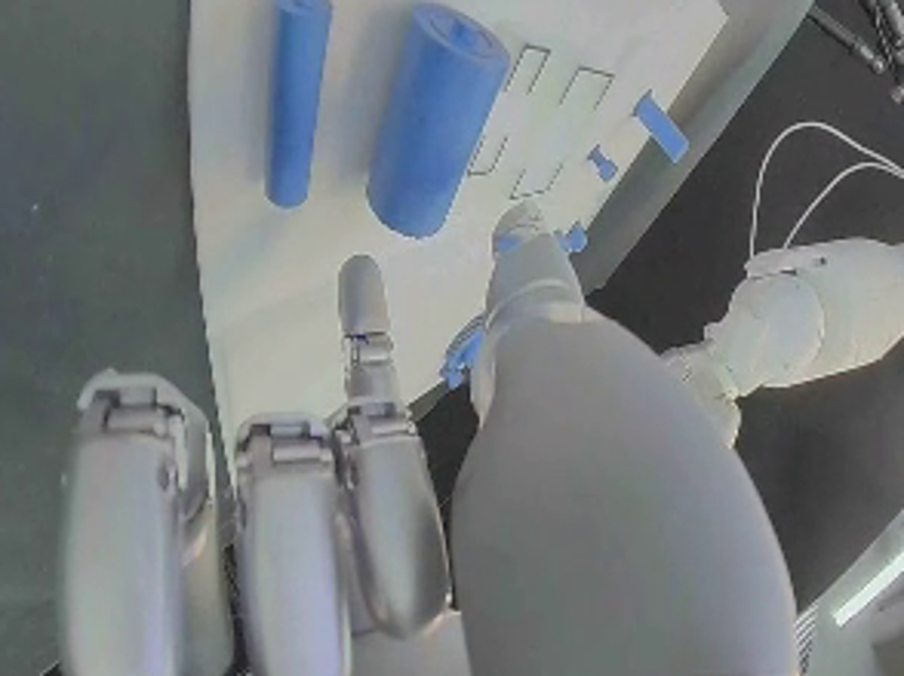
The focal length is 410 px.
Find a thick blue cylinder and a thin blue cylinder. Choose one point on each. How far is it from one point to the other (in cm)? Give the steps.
Thick blue cylinder: pixel (435, 118), depth ≈ 11.2 cm
Thin blue cylinder: pixel (299, 96), depth ≈ 9.0 cm
Gap across the image ≈ 3.3 cm
Depth gap = 11.2 - 9.0 = 2.2 cm
Straight-line distance = √(gap across the image² + depth gap²) = √(3.3² + 2.2²) = 4.0 cm
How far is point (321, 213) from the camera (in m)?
0.147
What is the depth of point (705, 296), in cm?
70.4
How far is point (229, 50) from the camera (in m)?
0.081
